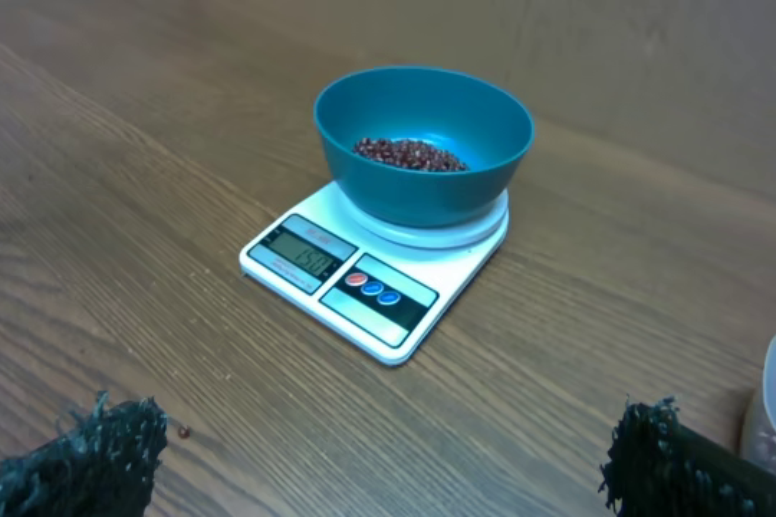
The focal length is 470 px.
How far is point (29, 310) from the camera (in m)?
0.319
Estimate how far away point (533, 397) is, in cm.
30.3
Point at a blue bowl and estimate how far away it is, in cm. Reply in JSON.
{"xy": [436, 106], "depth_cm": 42.7}
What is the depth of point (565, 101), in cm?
58.2
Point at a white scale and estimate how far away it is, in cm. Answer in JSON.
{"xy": [375, 275], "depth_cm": 34.2}
